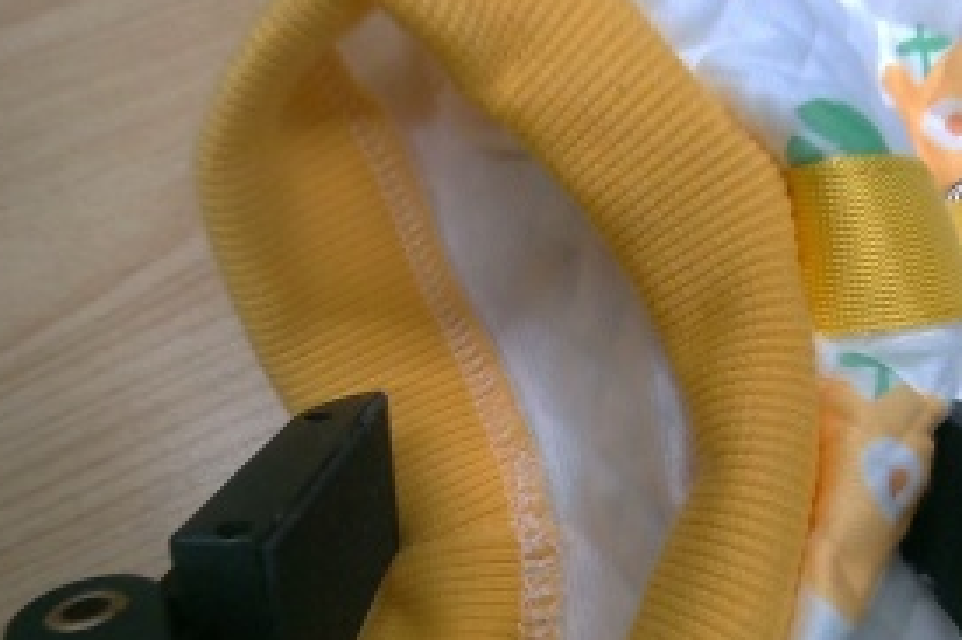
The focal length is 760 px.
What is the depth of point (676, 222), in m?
0.07
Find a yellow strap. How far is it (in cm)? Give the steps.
Pixel: (893, 253)
Endpoints: (893, 156), (908, 327)
Size in pixels = sqrt((908 - 893)^2 + (327 - 156)^2) = 172 px
Physical size: about 1.9 cm
Distance = focal length * physical size / size in pixels = 760 * 1.9 / 172 = 8.4 cm
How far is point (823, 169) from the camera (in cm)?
7.8
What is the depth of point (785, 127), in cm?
8.1
